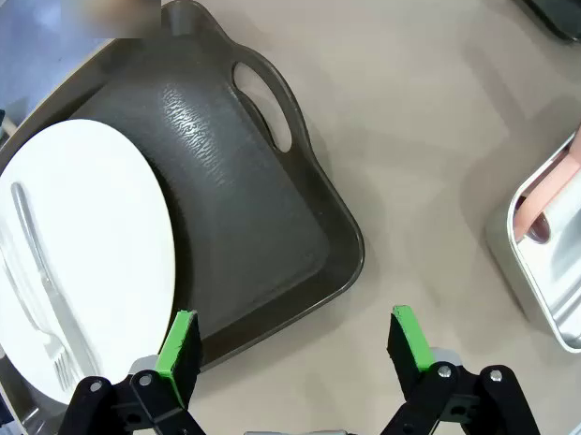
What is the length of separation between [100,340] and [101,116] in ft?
0.66

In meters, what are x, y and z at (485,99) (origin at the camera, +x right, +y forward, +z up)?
(0.162, 0.238, 0.098)

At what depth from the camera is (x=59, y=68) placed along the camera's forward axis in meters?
1.31

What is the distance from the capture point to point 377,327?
22.8 centimetres

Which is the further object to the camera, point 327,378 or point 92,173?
point 92,173

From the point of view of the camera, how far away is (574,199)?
17.6cm

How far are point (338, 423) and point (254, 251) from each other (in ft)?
0.48

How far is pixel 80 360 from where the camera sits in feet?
0.77

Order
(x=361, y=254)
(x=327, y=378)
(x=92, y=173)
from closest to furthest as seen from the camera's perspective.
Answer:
(x=361, y=254), (x=327, y=378), (x=92, y=173)

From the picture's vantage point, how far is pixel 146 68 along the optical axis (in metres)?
0.28

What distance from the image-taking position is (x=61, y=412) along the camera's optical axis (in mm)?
244

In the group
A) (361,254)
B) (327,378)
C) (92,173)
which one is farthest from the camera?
(92,173)

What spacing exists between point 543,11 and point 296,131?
30.6 cm

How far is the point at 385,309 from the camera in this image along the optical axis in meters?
0.23

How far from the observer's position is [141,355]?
22.4cm

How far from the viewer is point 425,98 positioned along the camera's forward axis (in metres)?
0.24

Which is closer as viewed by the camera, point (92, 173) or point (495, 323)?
point (495, 323)

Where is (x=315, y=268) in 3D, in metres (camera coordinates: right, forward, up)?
(0.017, 0.234, -0.036)

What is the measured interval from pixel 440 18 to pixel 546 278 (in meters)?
0.24

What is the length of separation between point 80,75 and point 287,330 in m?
0.30

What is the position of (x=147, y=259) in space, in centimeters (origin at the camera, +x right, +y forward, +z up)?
(-10.5, 23.4, -3.1)

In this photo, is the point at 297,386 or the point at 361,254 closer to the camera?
the point at 361,254

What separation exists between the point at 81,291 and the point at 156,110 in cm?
16.7
